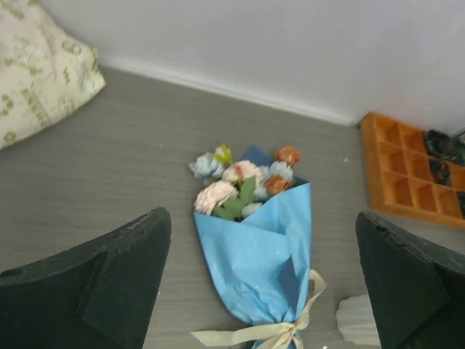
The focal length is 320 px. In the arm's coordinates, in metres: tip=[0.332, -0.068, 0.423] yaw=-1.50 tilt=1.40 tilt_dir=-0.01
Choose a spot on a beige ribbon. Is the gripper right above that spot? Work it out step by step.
Beige ribbon: pixel (277, 332)
Spot straight below the gripper: (151, 308)
Offset right in the image ≈ 0.179 m
Offset up in the image ≈ -0.032 m
Image right, in the arm's axes = (cos(yaw), sin(yaw)) = (cos(-1.50), sin(-1.50)) = (0.071, -0.997)
Image up, in the arm's axes = (-sin(yaw), cos(yaw)) = (0.997, 0.071)
Move = offset right × image right + offset up × image up = 0.179 × (0.071, -0.997) + (-0.032) × (0.997, 0.071) = (-0.019, -0.181) m
Goal = tip + move = (0.332, -0.068) + (-0.019, -0.181) = (0.313, -0.249) m
Distance to move = √((-0.019)² + (-0.181)²) = 0.182 m
Lined up (within 0.02 m)? 0.182 ≥ 0.02, so no
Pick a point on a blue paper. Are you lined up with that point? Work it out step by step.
Blue paper: pixel (255, 249)
Spot straight below the gripper: (151, 308)
Offset right in the image ≈ 0.135 m
Offset up in the image ≈ 0.088 m
Image right, in the arm's axes = (cos(yaw), sin(yaw)) = (cos(-1.50), sin(-1.50)) = (0.071, -0.997)
Image up, in the arm's axes = (-sin(yaw), cos(yaw)) = (0.997, 0.071)
Move = offset right × image right + offset up × image up = 0.135 × (0.071, -0.997) + 0.088 × (0.997, 0.071) = (0.097, -0.128) m
Goal = tip + move = (0.332, -0.068) + (0.097, -0.128) = (0.429, -0.196) m
Distance to move = √(0.097² + (-0.128)²) = 0.161 m
Lined up (within 0.02 m)? 0.161 ≥ 0.02, so no
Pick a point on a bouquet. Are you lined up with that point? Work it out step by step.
Bouquet: pixel (253, 216)
Spot straight below the gripper: (151, 308)
Offset right in the image ≈ 0.130 m
Offset up in the image ≈ 0.143 m
Image right, in the arm's axes = (cos(yaw), sin(yaw)) = (cos(-1.50), sin(-1.50)) = (0.071, -0.997)
Image up, in the arm's axes = (-sin(yaw), cos(yaw)) = (0.997, 0.071)
Move = offset right × image right + offset up × image up = 0.130 × (0.071, -0.997) + 0.143 × (0.997, 0.071) = (0.152, -0.119) m
Goal = tip + move = (0.332, -0.068) + (0.152, -0.119) = (0.484, -0.187) m
Distance to move = √(0.152² + (-0.119)²) = 0.193 m
Lined up (within 0.02 m)? 0.193 ≥ 0.02, so no
